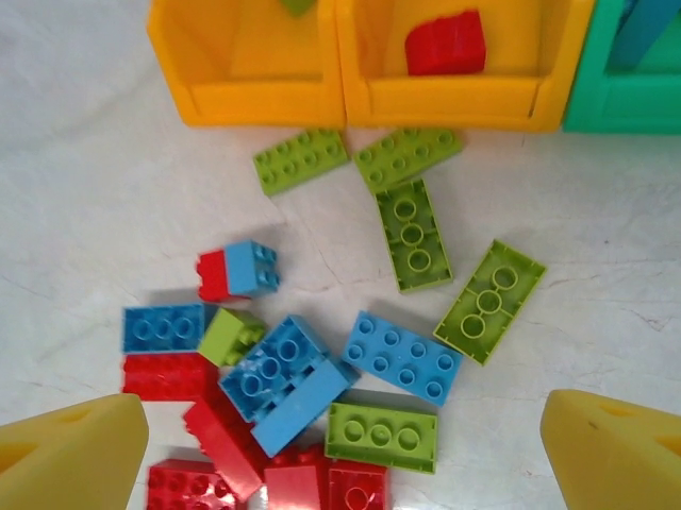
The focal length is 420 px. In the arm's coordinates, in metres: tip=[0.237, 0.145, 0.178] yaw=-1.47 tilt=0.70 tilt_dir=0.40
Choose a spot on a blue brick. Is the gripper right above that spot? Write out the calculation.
Blue brick: at (402, 356)
Where the gripper would land: (406, 371)
Offset right in the picture ≈ -0.002 m
Offset up in the picture ≈ 0.008 m
Picture right, in the arm's axes = (cos(yaw), sin(yaw)) = (cos(-1.47), sin(-1.47)) = (0.101, -0.995)
Picture up, in the arm's axes = (-sin(yaw), cos(yaw)) = (0.995, 0.101)
Move = offset right × picture right + offset up × picture up = -0.002 × (0.101, -0.995) + 0.008 × (0.995, 0.101) = (0.008, 0.003) m
Goal = tip + move = (0.237, 0.145) + (0.008, 0.003) = (0.245, 0.148) m
Distance to move = √(0.008² + 0.003²) = 0.009 m
Lined up (within 0.02 m)? 0.009 < 0.02, so yes
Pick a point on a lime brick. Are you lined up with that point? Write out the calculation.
Lime brick: at (381, 436)
Where the gripper would land: (406, 371)
Offset right in the picture ≈ -0.018 m
Offset up in the picture ≈ -0.037 m
Picture right, in the arm's axes = (cos(yaw), sin(yaw)) = (cos(-1.47), sin(-1.47)) = (0.101, -0.995)
Picture up, in the arm's axes = (-sin(yaw), cos(yaw)) = (0.995, 0.101)
Move = offset right × picture right + offset up × picture up = -0.018 × (0.101, -0.995) + (-0.037) × (0.995, 0.101) = (-0.039, 0.014) m
Goal = tip + move = (0.237, 0.145) + (-0.039, 0.014) = (0.198, 0.159) m
Distance to move = √((-0.039)² + 0.014²) = 0.041 m
Lined up (within 0.02 m)? 0.041 ≥ 0.02, so no
